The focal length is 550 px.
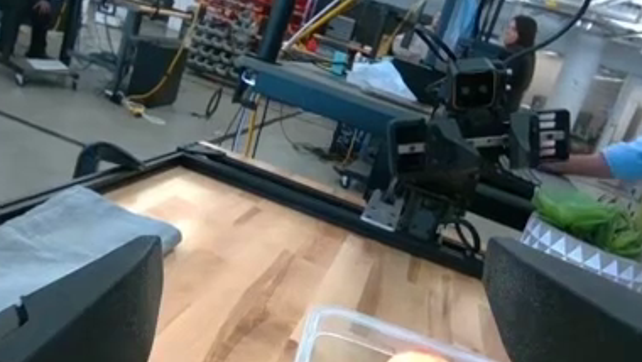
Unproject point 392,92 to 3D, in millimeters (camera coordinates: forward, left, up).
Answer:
(1483, -188, 238)

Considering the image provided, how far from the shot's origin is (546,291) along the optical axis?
9.0 centimetres

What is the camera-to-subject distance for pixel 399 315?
52.5 centimetres

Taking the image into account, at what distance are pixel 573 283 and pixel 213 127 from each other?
4.081 meters

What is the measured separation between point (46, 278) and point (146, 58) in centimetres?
413.5

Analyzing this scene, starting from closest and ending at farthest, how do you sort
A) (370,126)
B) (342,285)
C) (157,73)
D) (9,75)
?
(342,285)
(370,126)
(9,75)
(157,73)

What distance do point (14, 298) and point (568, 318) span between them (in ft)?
1.329

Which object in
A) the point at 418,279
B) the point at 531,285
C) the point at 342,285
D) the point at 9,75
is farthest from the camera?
the point at 9,75

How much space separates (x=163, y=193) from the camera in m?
0.664

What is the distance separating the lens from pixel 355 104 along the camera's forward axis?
122.3cm

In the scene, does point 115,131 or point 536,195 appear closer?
point 536,195

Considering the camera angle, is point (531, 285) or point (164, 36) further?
point (164, 36)

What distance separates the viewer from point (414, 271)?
2.202 feet

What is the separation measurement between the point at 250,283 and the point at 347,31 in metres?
3.913

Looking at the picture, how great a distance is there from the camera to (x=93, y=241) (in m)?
0.514

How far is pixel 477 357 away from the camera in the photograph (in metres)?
0.463

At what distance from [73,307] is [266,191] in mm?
741

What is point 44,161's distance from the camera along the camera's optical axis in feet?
8.844

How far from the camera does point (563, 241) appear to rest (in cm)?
62.7

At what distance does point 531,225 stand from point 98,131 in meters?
3.178

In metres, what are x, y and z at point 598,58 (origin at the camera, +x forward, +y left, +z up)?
(4.338, -2.117, 0.943)

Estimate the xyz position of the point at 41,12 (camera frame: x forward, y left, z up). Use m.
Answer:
(4.191, 2.259, 1.356)

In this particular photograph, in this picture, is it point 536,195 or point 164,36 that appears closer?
point 536,195
